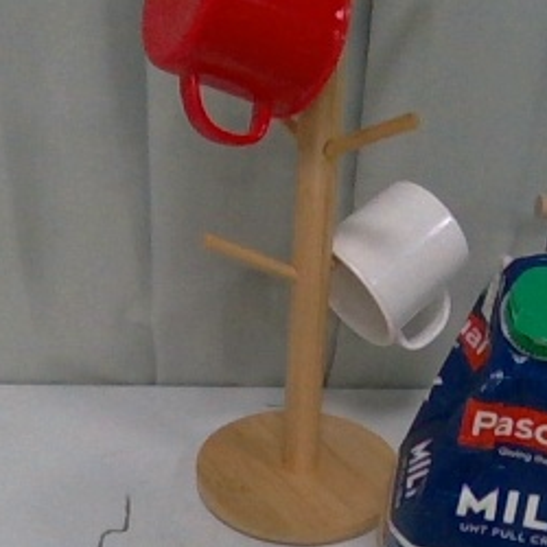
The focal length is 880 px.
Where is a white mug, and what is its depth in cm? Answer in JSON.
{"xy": [399, 263], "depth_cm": 46.8}
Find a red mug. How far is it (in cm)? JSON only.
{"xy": [246, 16], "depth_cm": 35.5}
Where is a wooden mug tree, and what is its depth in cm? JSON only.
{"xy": [303, 471], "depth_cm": 52.9}
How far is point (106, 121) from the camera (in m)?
0.512
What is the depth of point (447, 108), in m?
0.499
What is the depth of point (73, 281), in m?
0.577
